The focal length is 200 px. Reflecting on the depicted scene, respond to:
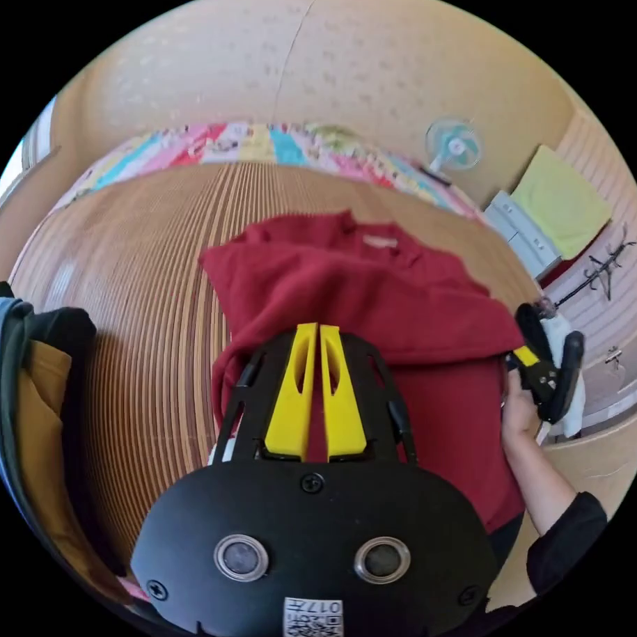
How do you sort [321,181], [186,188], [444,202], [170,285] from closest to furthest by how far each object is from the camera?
[170,285] → [186,188] → [321,181] → [444,202]

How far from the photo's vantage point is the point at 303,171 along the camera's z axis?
51.3 cm

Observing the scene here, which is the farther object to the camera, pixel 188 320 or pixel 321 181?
pixel 321 181

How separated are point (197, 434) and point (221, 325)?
0.127 metres

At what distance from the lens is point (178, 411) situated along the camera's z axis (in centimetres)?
16.0

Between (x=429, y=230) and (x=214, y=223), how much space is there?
0.584 meters

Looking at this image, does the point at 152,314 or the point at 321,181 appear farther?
the point at 321,181

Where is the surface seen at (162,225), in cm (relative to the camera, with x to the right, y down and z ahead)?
(-28.9, -17.7, 27.4)

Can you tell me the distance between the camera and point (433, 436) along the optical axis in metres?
0.204

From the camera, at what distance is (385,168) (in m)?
0.804

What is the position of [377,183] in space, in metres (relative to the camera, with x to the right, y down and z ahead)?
(0.222, -0.516, 0.630)

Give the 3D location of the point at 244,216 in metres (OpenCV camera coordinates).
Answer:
(-0.141, -0.194, 0.332)

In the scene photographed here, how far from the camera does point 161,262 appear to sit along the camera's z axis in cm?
23.9

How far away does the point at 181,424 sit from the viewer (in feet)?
0.504

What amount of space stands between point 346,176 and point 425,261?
455mm

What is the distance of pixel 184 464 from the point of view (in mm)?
134

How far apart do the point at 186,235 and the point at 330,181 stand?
44.7cm

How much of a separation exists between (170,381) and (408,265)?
1.356 ft

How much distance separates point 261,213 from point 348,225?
0.564 ft

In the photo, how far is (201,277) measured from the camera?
9.70 inches

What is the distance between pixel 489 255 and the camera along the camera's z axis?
599 mm

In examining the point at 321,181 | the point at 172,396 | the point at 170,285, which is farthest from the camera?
the point at 321,181

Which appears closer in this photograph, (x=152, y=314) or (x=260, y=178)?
(x=152, y=314)
